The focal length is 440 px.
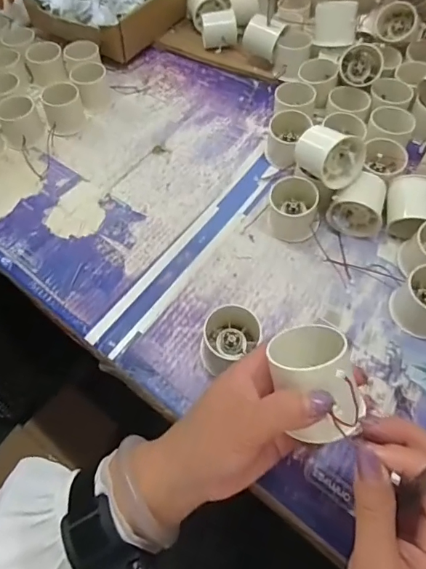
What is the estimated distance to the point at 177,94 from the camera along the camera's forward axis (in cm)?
62.8

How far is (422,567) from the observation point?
261 mm

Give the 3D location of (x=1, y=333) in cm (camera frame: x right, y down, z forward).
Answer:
(-42.7, 9.3, 90.3)

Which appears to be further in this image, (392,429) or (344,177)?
(344,177)

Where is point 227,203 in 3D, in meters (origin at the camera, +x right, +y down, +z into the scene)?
(0.018, -0.100, 0.526)

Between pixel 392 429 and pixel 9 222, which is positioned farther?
pixel 9 222

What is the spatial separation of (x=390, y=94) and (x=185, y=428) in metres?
0.503

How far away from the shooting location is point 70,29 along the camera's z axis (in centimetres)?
61.9

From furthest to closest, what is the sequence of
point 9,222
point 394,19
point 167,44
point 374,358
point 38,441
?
point 38,441 > point 167,44 > point 394,19 > point 9,222 > point 374,358

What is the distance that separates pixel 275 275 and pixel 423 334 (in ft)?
0.495

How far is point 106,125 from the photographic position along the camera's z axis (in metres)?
0.600

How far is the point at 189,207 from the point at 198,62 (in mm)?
290

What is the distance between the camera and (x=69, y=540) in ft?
1.009

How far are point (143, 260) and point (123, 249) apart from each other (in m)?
0.028

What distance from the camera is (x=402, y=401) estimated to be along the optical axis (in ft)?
1.387

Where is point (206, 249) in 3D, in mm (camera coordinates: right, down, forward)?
(-7, -42, 498)

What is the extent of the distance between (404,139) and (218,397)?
1.302ft

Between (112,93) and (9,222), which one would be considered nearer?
(9,222)

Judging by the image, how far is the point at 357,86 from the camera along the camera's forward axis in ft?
1.785

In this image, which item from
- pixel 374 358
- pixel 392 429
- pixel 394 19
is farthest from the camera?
pixel 394 19

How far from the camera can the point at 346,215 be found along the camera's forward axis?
493 mm

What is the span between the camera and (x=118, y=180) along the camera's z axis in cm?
54.9

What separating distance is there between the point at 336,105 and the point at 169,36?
322 millimetres
